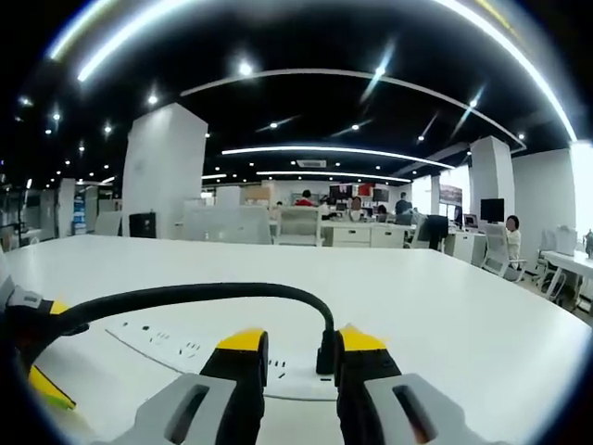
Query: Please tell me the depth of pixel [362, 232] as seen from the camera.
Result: 6.6 feet
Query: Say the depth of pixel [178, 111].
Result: 6.7 feet
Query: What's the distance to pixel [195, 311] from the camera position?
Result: 0.7 feet
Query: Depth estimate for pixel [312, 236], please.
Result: 6.7 feet
